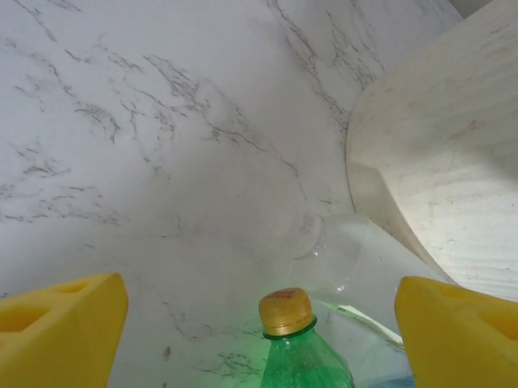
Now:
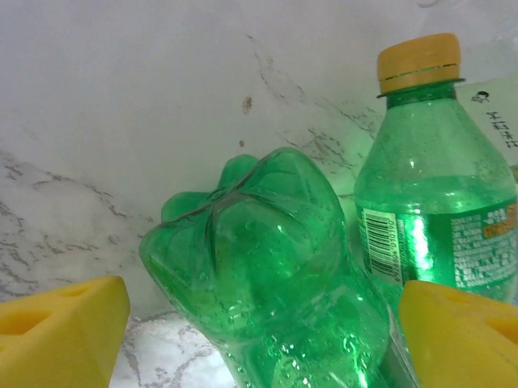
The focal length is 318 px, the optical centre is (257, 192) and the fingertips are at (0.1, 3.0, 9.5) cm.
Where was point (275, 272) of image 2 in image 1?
out of view
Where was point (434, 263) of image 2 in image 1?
out of view
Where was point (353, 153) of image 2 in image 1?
[258, 360]
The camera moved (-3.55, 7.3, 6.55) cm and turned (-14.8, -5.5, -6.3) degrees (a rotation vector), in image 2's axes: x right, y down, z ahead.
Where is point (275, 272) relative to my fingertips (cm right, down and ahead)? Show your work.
Match in image 1: out of view, so can't triangulate
Depth ≈ 9.2 cm
Right of the camera = (x - centre x) * depth / focal length = (275 - 257) * 9.2 / 318 = 0.5 cm
Down from the camera = (y - centre y) * depth / focal length = (272 - 192) * 9.2 / 318 = 2.3 cm
From the fingertips = (right, down, depth) - fingertips = (0.5, 2.3, 9.2) - (0.1, 3.0, 9.5) = (0.4, -0.7, -0.3) cm
Between the fingers? yes
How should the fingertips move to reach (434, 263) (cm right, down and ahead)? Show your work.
Match in image 1: out of view, so can't triangulate
Depth ≈ 11.6 cm
Right of the camera = (x - centre x) * depth / focal length = (434 - 257) * 11.6 / 318 = 6.5 cm
Down from the camera = (y - centre y) * depth / focal length = (263 - 192) * 11.6 / 318 = 2.6 cm
From the fingertips = (right, down, depth) - fingertips = (6.5, 2.6, 11.6) - (0.1, 3.0, 9.5) = (6.4, -0.4, 2.1) cm
Between the fingers? no
